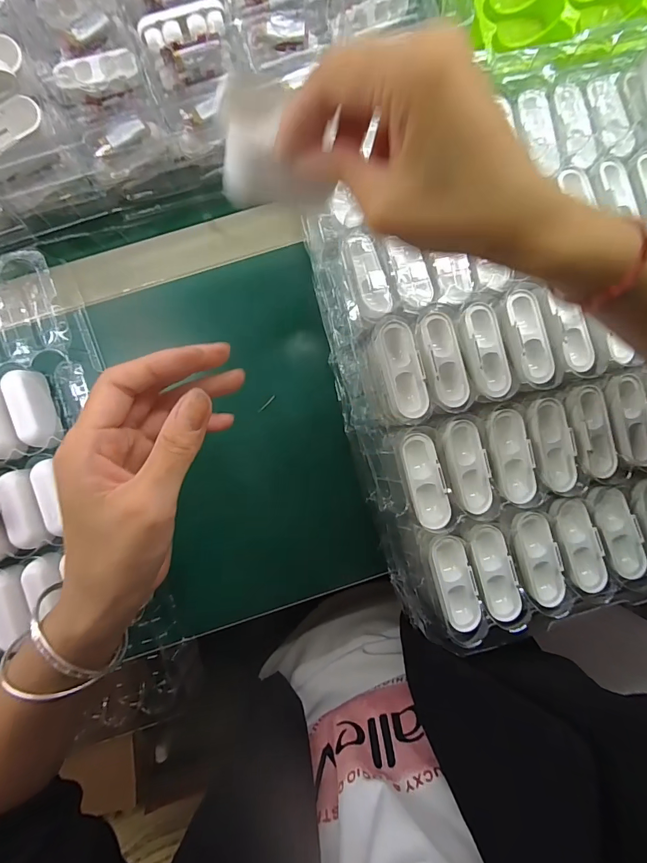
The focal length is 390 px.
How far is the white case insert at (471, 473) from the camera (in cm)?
27.6
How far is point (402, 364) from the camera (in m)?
0.262
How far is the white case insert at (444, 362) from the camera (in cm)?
27.3
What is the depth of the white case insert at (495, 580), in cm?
27.5
